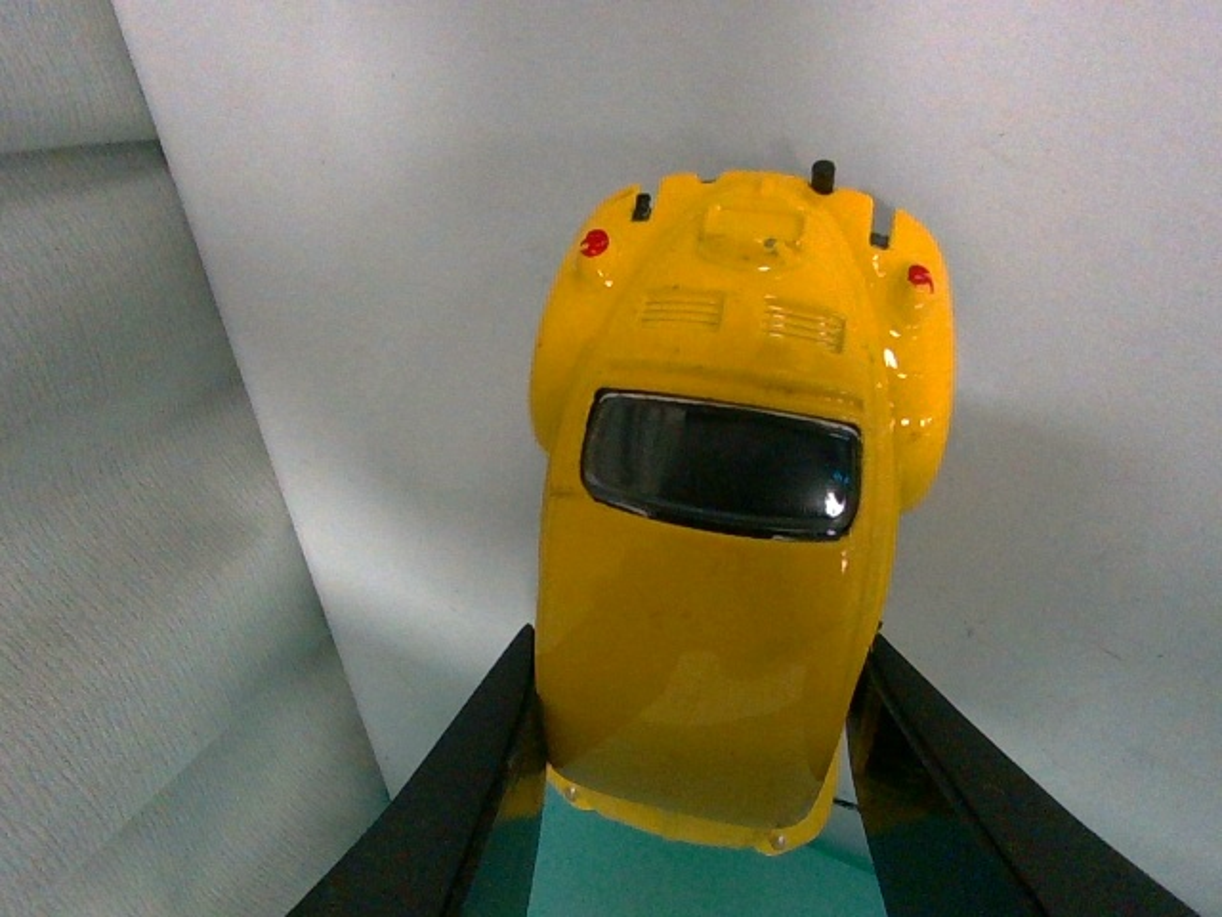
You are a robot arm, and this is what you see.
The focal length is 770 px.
The true width of the yellow beetle toy is three centimetres.
The length of the yellow beetle toy is about eight centimetres.
